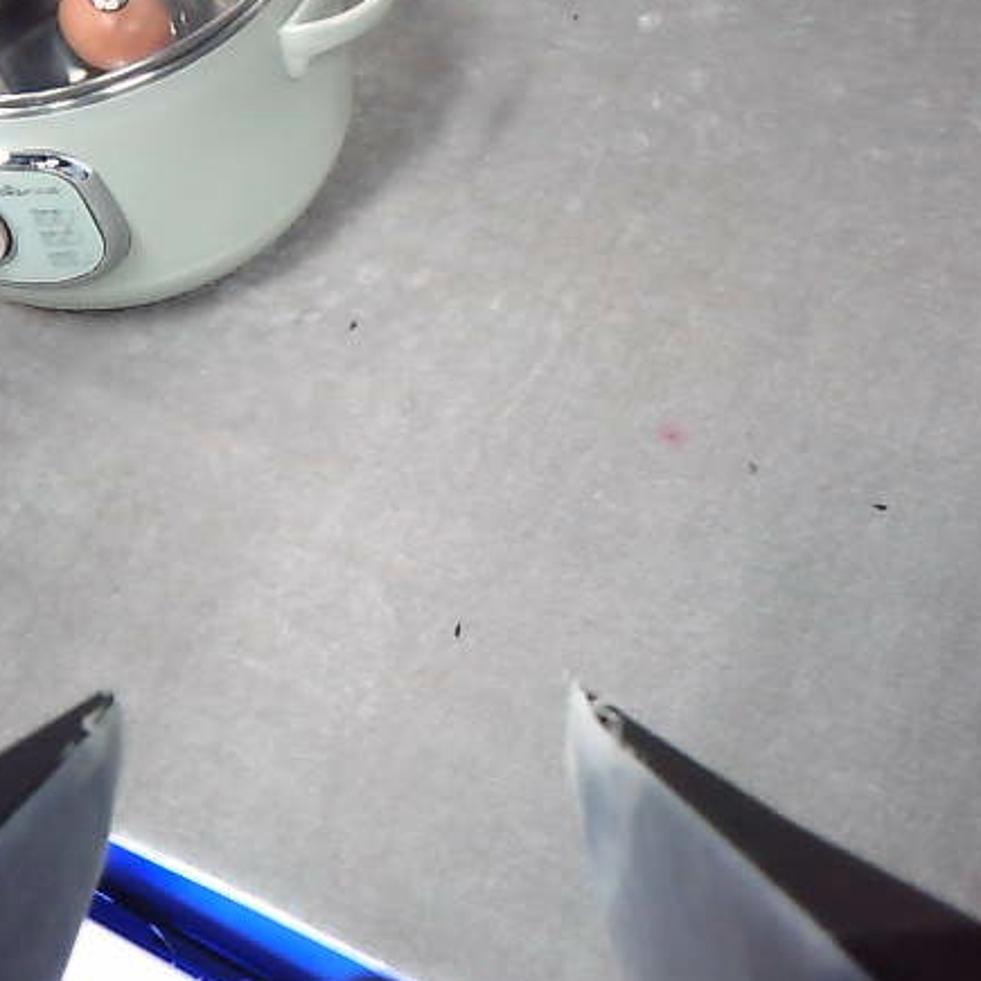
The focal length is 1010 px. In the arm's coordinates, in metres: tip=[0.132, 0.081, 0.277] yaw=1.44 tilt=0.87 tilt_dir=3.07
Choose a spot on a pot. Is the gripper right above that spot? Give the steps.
Pot: pixel (109, 174)
Going straight down, the gripper lands at: (404, 945)
Gap right in the picture ≈ -0.112 m
Gap up in the picture ≈ 0.273 m
Picture right, in the arm's axes = (cos(yaw), sin(yaw)) = (cos(1.44), sin(1.44)) = (0.130, 0.991)
Picture up, in the arm's axes = (-sin(yaw), cos(yaw)) = (-0.991, 0.130)
Move = gap right × picture right + gap up × picture up = -0.112 × (0.130, 0.991) + 0.273 × (-0.991, 0.130) = (-0.285, -0.076) m
Goal = tip + move = (0.132, 0.081) + (-0.285, -0.076) = (-0.153, 0.005) m
Length of the move = √((-0.285)² + (-0.076)²) = 0.295 m
Lined up (within 0.02 m)? 0.295 ≥ 0.02, so no
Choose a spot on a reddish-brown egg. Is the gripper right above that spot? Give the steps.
Reddish-brown egg: pixel (116, 21)
Going straight down, the gripper lands at: (404, 945)
Gap right in the picture ≈ -0.128 m
Gap up in the picture ≈ 0.391 m
Picture right, in the arm's axes = (cos(yaw), sin(yaw)) = (cos(1.44), sin(1.44)) = (0.130, 0.991)
Picture up, in the arm's axes = (-sin(yaw), cos(yaw)) = (-0.991, 0.130)
Move = gap right × picture right + gap up × picture up = -0.128 × (0.130, 0.991) + 0.391 × (-0.991, 0.130) = (-0.404, -0.076) m
Goal = tip + move = (0.132, 0.081) + (-0.404, -0.076) = (-0.272, 0.005) m
Length of the move = √((-0.404)² + (-0.076)²) = 0.411 m
Lined up (within 0.02 m)? 0.411 ≥ 0.02, so no
